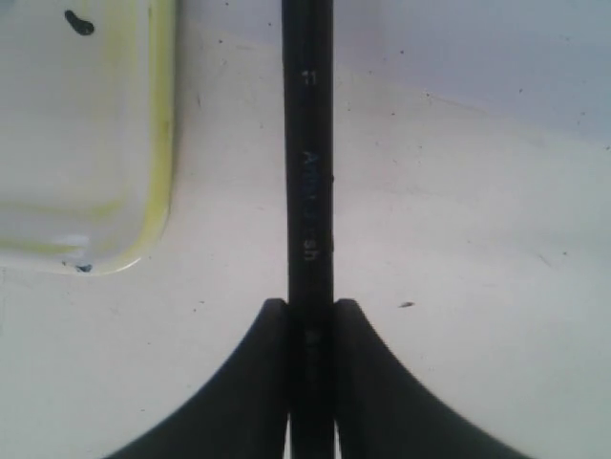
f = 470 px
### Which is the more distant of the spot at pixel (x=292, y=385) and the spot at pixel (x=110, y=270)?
The spot at pixel (x=110, y=270)

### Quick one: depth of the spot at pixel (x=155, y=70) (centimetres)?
15.6 centimeters

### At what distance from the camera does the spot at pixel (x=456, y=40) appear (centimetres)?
15.1 centimeters

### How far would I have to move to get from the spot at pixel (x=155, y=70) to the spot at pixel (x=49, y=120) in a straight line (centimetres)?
4.5 centimeters

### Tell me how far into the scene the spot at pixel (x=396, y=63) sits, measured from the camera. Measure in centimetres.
15.5 centimeters

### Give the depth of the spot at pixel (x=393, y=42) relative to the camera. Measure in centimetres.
15.3 centimeters

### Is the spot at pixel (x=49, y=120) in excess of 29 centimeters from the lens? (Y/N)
N

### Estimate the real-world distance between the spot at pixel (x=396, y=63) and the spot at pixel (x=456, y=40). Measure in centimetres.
2.0 centimeters

